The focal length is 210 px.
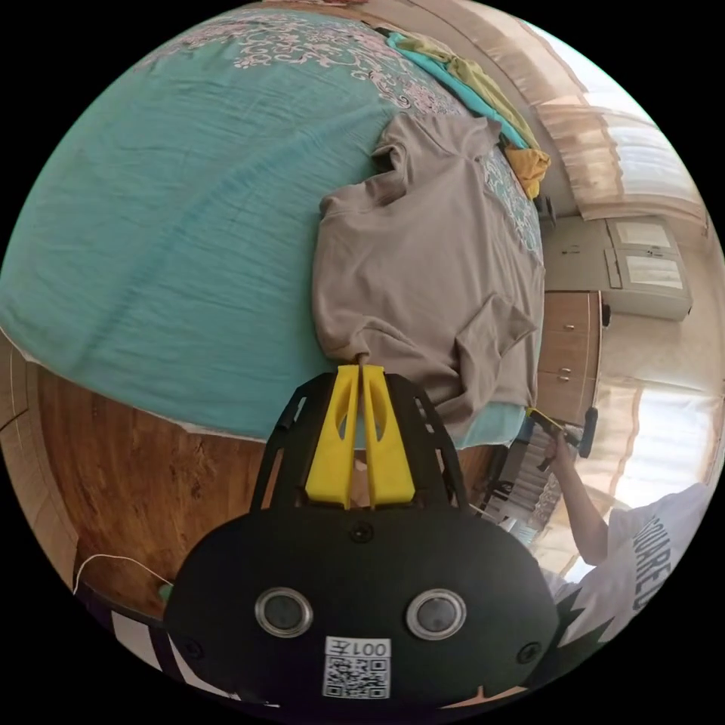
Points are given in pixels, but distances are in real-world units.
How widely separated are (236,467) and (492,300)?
87.4 cm

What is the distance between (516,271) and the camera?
1.357ft

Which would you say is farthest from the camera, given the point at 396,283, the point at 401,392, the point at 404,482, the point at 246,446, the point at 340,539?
the point at 246,446

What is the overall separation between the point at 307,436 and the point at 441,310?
0.753ft

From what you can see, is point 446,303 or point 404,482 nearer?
point 404,482

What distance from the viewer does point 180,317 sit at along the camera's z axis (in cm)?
11.4

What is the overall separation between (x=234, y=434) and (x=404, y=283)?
0.713ft

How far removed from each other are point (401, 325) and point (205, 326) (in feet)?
0.592

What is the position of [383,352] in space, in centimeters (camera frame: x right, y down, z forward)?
(1.5, -1.5, 20.5)

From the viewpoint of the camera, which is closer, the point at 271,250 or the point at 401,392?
the point at 401,392

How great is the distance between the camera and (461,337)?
0.273 meters

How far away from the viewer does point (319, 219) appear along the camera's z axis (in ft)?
0.532

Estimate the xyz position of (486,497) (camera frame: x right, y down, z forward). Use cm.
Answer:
(144.5, 157.2, 205.0)

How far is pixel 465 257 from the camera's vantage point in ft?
0.905

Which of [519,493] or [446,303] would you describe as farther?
[519,493]

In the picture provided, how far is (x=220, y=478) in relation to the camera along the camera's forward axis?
0.582 meters

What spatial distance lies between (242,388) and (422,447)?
138 mm

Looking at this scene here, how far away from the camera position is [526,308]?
43.7 centimetres

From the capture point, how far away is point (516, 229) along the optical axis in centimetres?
42.3

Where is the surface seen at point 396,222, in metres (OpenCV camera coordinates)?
(0.031, -0.155, 0.196)

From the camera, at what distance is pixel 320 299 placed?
165 mm

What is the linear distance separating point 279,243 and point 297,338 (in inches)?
3.17

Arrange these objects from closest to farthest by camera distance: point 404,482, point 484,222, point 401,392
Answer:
point 404,482 < point 401,392 < point 484,222
